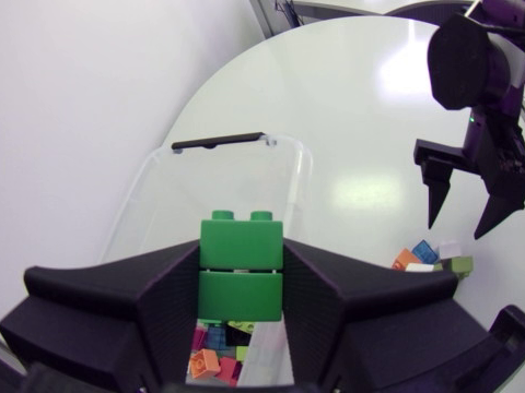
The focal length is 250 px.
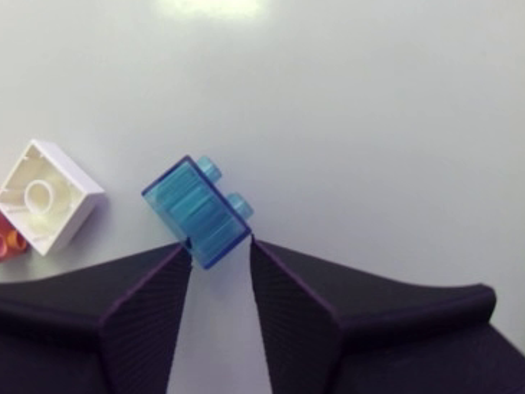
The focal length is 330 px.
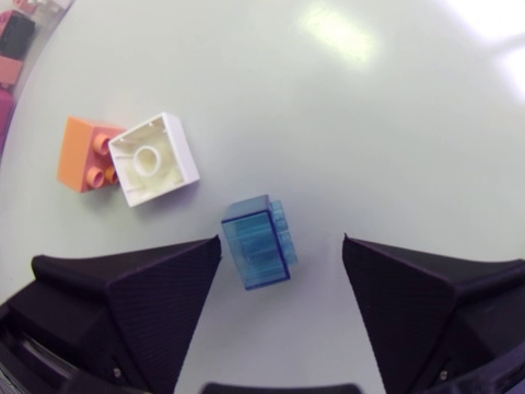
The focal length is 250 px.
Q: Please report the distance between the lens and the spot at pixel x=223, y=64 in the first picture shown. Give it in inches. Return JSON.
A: {"value_in": 34.5}
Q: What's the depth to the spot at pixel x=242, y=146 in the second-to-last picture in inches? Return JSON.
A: {"value_in": 5.1}
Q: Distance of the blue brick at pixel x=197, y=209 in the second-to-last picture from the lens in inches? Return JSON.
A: {"value_in": 3.8}
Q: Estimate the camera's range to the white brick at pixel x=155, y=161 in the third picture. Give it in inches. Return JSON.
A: {"value_in": 3.9}
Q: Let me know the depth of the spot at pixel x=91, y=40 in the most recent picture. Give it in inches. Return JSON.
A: {"value_in": 4.1}
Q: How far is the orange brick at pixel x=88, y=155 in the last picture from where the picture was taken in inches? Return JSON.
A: {"value_in": 3.5}
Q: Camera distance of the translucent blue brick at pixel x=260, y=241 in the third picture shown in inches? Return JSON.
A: {"value_in": 3.7}
